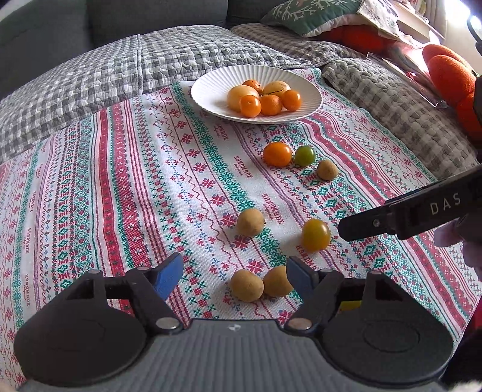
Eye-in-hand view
Tell me how wide the small tan fruit at (246,285) is. I need it in centimeters. A rough figure will do. Answer in JSON.
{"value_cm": 3}

Please identify which of the small tan fruit at (246,285) and the grey quilt at (380,101) is nearest the camera. Answer in JSON.
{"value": "small tan fruit"}

